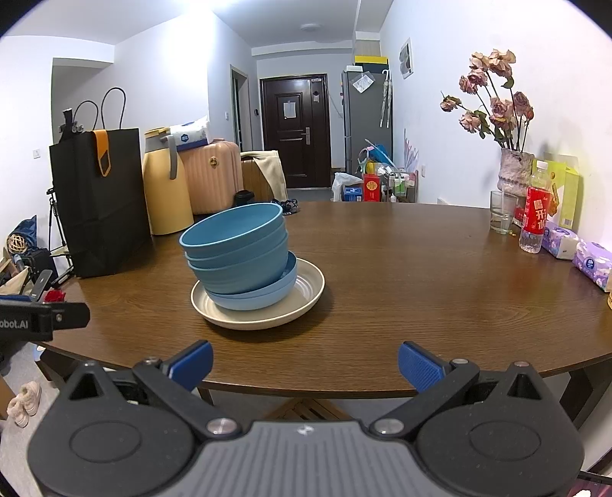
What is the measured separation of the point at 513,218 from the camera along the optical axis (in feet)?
2.100

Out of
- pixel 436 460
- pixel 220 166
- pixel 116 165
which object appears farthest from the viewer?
pixel 220 166

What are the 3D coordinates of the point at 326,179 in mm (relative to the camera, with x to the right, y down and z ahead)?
(385, -1778, 5134)

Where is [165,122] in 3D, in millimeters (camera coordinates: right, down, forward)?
(-1597, -1725, 2611)

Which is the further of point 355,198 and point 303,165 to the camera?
point 303,165

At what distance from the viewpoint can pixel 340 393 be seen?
266mm

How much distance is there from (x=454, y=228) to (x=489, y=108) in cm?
69.7

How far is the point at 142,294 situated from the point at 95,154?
0.327 m

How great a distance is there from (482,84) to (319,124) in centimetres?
464.7

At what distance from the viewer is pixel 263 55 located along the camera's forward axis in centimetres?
404.1

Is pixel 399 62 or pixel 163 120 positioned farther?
pixel 163 120

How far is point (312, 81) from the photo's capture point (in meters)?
4.298

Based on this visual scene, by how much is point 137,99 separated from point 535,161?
3674 millimetres

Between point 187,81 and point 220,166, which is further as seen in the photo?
point 187,81

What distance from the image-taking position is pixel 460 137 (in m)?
1.254

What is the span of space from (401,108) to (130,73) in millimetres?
3157

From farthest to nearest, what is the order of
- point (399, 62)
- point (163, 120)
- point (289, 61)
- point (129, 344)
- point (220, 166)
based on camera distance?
1. point (289, 61)
2. point (163, 120)
3. point (399, 62)
4. point (220, 166)
5. point (129, 344)

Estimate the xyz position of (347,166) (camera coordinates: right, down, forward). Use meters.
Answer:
(0.517, -1.349, 3.335)

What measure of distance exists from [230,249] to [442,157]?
172.2 centimetres

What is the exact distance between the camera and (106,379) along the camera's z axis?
0.210 feet

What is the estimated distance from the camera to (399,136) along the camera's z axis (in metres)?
2.671

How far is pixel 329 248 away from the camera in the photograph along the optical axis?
590mm

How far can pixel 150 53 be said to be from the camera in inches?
85.32
